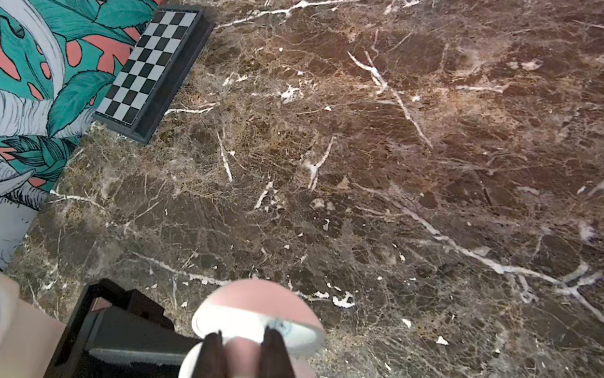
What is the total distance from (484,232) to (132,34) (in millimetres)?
728

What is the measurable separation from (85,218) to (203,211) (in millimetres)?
234

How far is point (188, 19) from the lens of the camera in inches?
21.08

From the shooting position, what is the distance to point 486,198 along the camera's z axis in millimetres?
352

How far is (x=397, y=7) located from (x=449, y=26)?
0.07 m

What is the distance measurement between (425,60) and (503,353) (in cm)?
29.2

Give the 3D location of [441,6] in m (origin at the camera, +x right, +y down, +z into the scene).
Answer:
(0.172, -0.219, 0.442)

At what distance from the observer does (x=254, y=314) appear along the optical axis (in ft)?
0.36

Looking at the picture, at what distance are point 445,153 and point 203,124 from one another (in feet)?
1.07

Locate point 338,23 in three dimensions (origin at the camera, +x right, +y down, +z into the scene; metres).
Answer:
(0.050, -0.226, 0.480)

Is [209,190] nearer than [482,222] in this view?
No

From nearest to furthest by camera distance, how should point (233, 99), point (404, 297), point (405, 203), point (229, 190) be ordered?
point (404, 297) → point (405, 203) → point (229, 190) → point (233, 99)

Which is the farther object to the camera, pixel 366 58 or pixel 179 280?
pixel 366 58

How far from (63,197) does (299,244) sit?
45.1cm

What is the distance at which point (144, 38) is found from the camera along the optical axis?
55.7cm

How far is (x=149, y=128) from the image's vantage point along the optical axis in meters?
0.50

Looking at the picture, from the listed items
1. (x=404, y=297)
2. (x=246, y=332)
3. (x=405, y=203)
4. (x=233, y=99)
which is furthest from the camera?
(x=233, y=99)

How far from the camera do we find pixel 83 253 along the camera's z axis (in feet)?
1.52

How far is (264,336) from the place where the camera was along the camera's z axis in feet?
0.30

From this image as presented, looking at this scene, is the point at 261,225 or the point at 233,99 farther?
the point at 233,99

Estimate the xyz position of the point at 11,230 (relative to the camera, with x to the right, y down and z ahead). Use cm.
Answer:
(-55.3, 7.8, 53.0)

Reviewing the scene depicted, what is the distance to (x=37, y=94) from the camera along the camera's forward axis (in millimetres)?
510

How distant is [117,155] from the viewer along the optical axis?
0.52 metres
